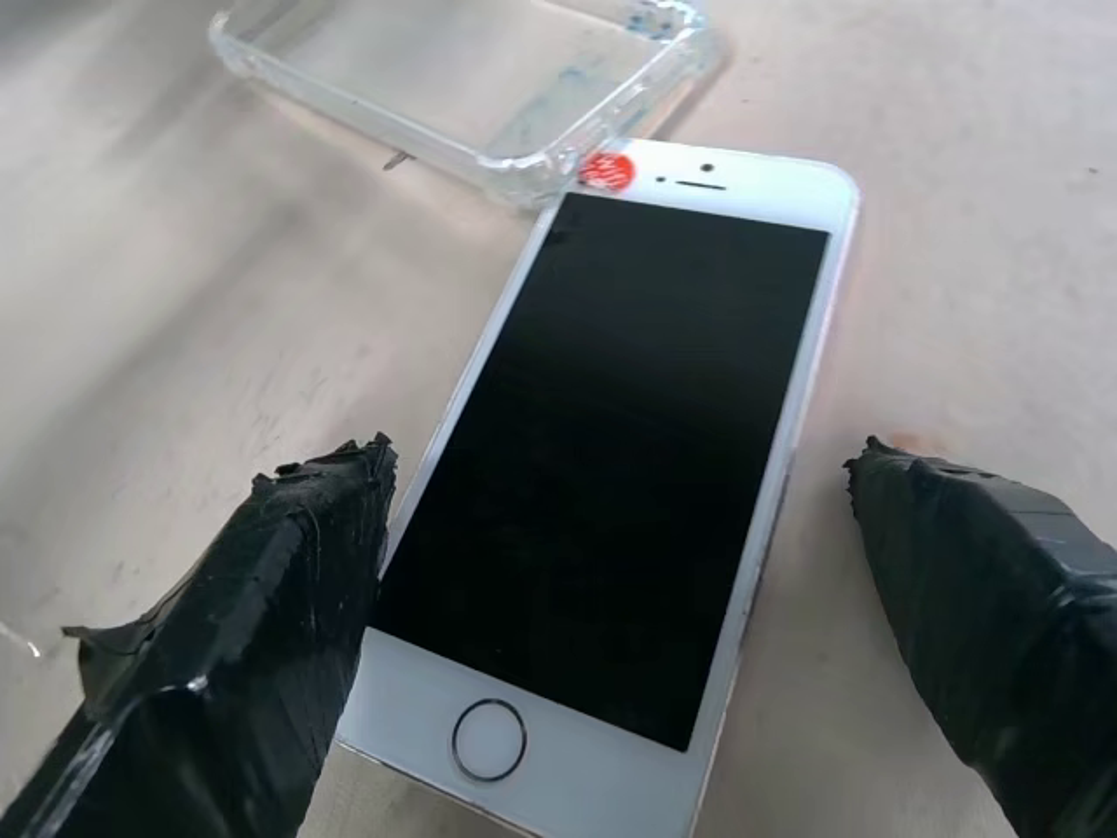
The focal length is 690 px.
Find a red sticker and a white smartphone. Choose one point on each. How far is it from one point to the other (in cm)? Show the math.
Red sticker: at (606, 170), depth ≈ 13.4 cm
White smartphone: at (590, 505), depth ≈ 10.1 cm
Difference in the image plane ≈ 6.1 cm
Depth difference = 13.4 − 10.1 = 3.3 cm
Straight-line distance = √(difference in the image plane² + depth difference²) = √(6.1² + 3.3²) = 6.9 cm
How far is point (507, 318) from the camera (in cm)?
12.3
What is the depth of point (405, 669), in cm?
9.4
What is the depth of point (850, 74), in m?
0.143
